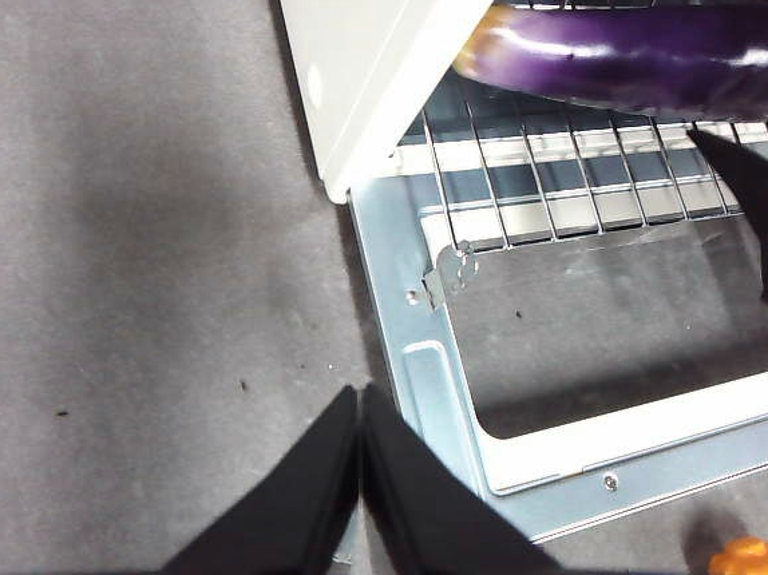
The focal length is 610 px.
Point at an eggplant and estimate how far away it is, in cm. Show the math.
Location: (693, 63)
Edge pixels: (616, 10), (616, 108)
Apparent size = 108 − 10 = 98 px
Actual size ≈ 4.3 cm
Depth = focal length × actual size ÷ apparent size = 610 × 4.3 ÷ 98 = 26.8 cm
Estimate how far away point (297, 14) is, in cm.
28.9
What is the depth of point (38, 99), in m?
0.29
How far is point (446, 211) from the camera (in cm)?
28.8
